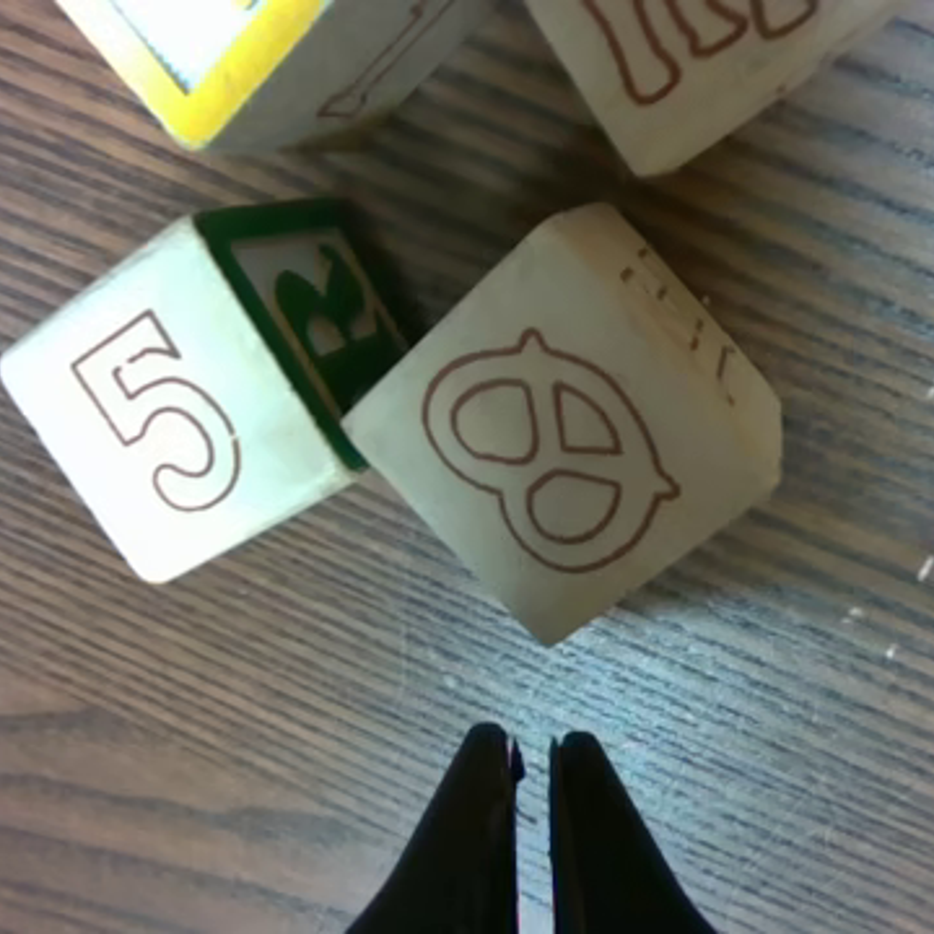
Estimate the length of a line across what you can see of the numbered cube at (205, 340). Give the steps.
Physical span ≈ 2.8 cm
Edge pixels: (142, 250), (315, 499)
Span in the image = √((315 - 142)² + (499 - 250)²) = 303 px
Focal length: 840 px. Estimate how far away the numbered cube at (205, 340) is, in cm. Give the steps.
Depth = focal length · physical span / span in the image = 840 · 2.8 / 303 = 7.8 cm
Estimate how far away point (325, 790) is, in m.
0.14
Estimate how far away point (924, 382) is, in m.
0.10
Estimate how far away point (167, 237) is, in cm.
7.7
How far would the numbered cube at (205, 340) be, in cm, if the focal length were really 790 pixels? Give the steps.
Depth = focal length · physical span / span in the image = 790 · 2.8 / 303 = 7.3 cm
